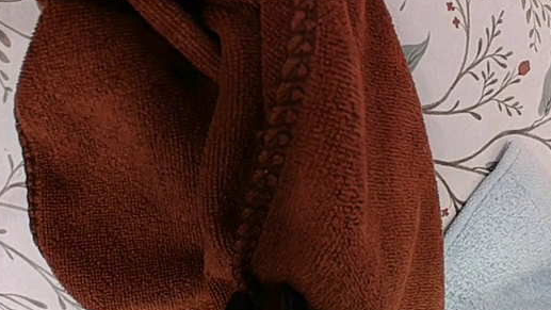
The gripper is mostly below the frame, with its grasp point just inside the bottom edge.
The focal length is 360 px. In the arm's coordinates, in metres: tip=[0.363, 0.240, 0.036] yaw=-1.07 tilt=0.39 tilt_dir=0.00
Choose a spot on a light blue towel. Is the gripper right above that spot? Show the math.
Light blue towel: pixel (521, 259)
Where the gripper would land: (266, 304)
Offset right in the picture ≈ 0.139 m
Offset up in the picture ≈ -0.028 m (measured parallel to the ground, though from here the point appears above the landing spot)
Picture right, in the arm's axes = (cos(yaw), sin(yaw)) = (cos(-1.07), sin(-1.07)) = (0.480, -0.877)
Picture up, in the arm's axes = (-sin(yaw), cos(yaw)) = (0.877, 0.480)
Move = offset right × picture right + offset up × picture up = 0.139 × (0.480, -0.877) + (-0.028) × (0.877, 0.480) = (0.042, -0.135) m
Goal = tip + move = (0.363, 0.240) + (0.042, -0.135) = (0.405, 0.105) m
Length of the move = √(0.042² + (-0.135)²) = 0.141 m
Lined up (within 0.02 m)? 0.141 ≥ 0.02, so no
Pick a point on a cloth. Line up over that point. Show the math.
Cloth: pixel (223, 134)
Where the gripper would land: (266, 304)
Offset right in the picture ≈ -0.008 m
Offset up in the picture ≈ 0.049 m
Picture right, in the arm's axes = (cos(yaw), sin(yaw)) = (cos(-1.07), sin(-1.07)) = (0.480, -0.877)
Picture up, in the arm's axes = (-sin(yaw), cos(yaw)) = (0.877, 0.480)
Move = offset right × picture right + offset up × picture up = -0.008 × (0.480, -0.877) + 0.049 × (0.877, 0.480) = (0.039, 0.031) m
Goal = tip + move = (0.363, 0.240) + (0.039, 0.031) = (0.402, 0.271) m
Length of the move = √(0.039² + 0.031²) = 0.050 m
Already lined up (within 0.02 m)? 0.050 ≥ 0.02, so no
